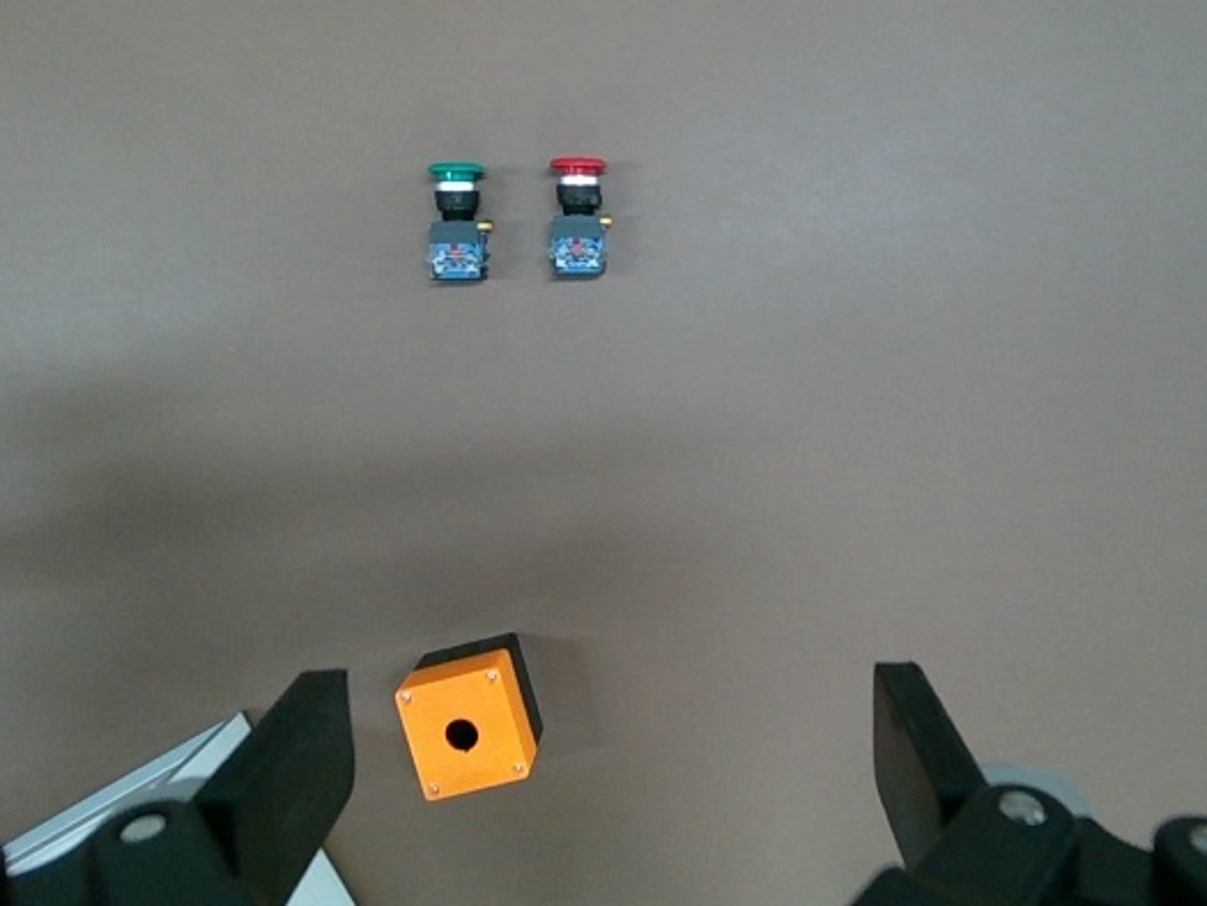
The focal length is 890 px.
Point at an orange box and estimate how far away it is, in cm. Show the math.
Location: (472, 718)
Endpoints: (451, 658), (486, 787)
Apparent size = √((486 - 451)² + (787 - 658)²) = 134 px
Physical size ≈ 8.6 cm
Distance = focal length · physical size / apparent size = 890 · 8.6 / 134 = 57.1 cm
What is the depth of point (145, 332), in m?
0.629
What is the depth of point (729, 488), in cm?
63.0
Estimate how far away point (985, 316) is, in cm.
61.7
